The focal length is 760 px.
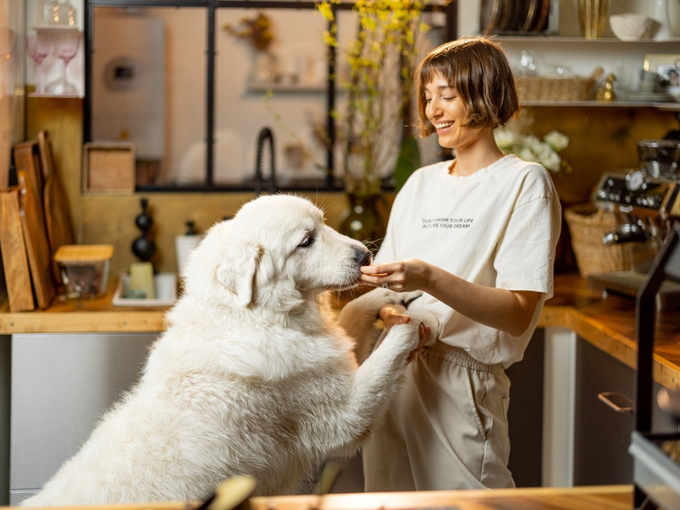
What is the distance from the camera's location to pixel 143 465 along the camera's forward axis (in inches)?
57.1

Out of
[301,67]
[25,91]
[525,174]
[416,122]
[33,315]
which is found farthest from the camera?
[301,67]

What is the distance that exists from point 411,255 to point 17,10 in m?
2.06

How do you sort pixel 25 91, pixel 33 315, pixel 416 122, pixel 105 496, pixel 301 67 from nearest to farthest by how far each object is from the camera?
1. pixel 105 496
2. pixel 416 122
3. pixel 33 315
4. pixel 25 91
5. pixel 301 67

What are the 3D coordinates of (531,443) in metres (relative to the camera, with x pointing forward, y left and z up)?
(2.92, -0.74, -0.73)

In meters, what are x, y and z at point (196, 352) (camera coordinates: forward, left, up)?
(1.59, 0.30, -0.21)

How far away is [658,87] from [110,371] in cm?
250

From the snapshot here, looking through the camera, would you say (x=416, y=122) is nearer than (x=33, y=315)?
Yes

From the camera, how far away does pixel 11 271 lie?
2.70 m

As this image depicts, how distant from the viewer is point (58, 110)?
3389mm

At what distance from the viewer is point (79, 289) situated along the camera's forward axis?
3024 millimetres

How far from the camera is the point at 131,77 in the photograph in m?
4.82

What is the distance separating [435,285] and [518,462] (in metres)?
1.65

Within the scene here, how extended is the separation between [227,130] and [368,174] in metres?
2.57

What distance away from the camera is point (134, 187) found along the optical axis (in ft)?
11.6

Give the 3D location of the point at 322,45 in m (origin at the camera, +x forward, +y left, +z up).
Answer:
(5.52, 0.13, 1.53)

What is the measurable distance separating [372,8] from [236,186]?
1.04 metres

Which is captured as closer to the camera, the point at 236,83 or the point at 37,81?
the point at 37,81

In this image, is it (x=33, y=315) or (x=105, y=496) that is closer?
(x=105, y=496)

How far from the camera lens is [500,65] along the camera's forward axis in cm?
173

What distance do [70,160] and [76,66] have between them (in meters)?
0.47

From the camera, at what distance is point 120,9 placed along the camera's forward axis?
18.6 ft

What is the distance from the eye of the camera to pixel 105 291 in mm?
3168
